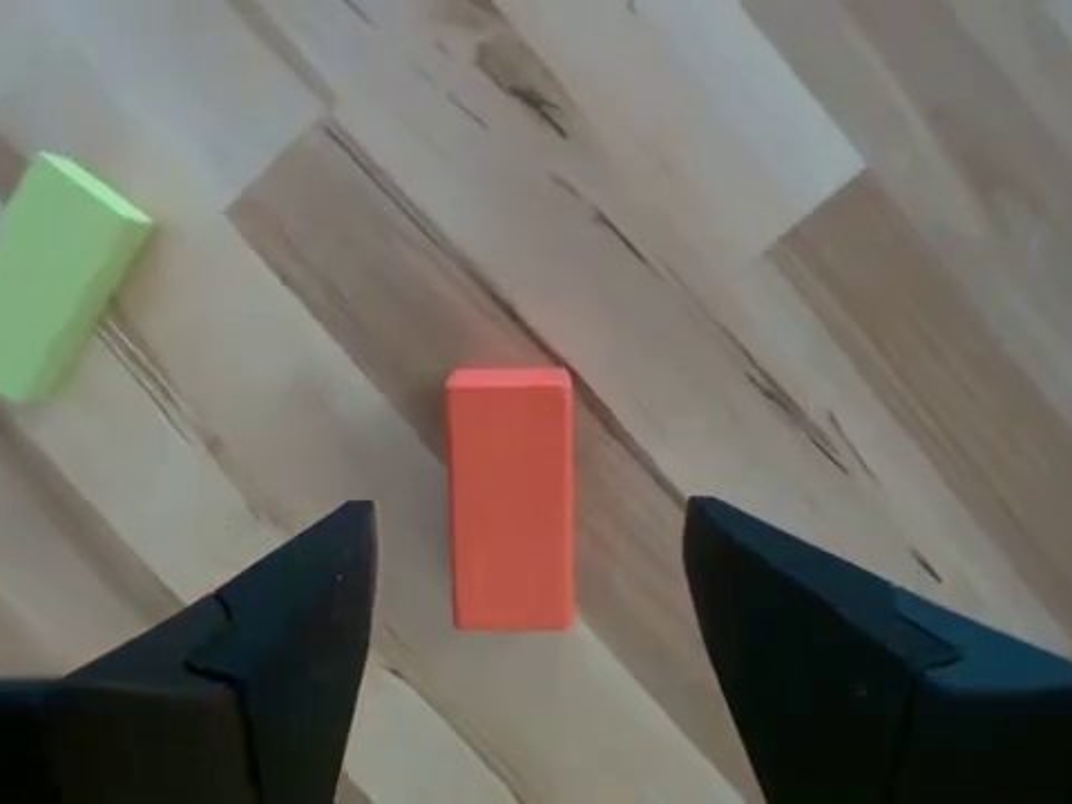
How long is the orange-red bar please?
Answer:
roughly 2.5 in
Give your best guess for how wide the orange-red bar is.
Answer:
roughly 1.2 in
